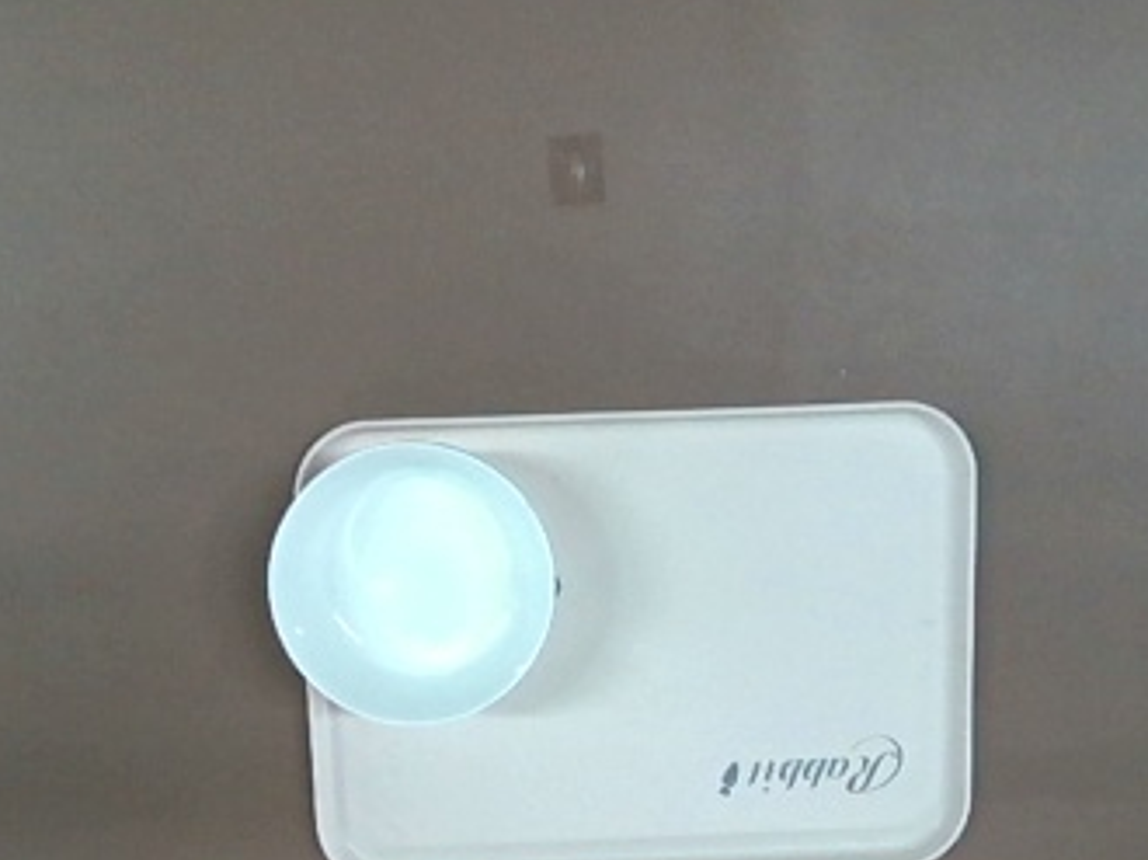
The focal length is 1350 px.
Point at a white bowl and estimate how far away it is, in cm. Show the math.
Position in the image: (408, 572)
Edge pixels: (269, 583), (554, 583)
Size in the image = 554 − 269 = 285 px
Real size ≈ 11.9 cm
Distance = focal length × real size / size in the image = 1350 × 11.9 / 285 = 56.4 cm
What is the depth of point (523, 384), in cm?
60.3
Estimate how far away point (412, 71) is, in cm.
58.0
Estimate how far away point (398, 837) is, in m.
0.633
